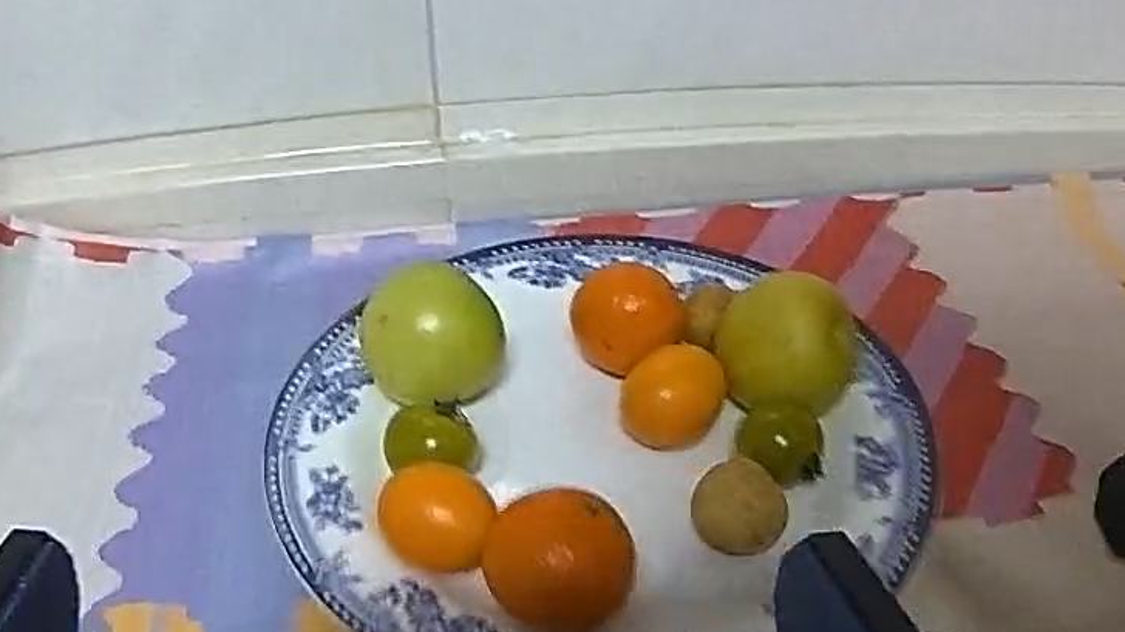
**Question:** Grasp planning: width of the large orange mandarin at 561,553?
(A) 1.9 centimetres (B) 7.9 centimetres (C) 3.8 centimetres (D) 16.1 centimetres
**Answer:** C

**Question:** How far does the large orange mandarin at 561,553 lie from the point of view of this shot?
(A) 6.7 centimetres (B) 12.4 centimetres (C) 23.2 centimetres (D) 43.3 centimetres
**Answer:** C

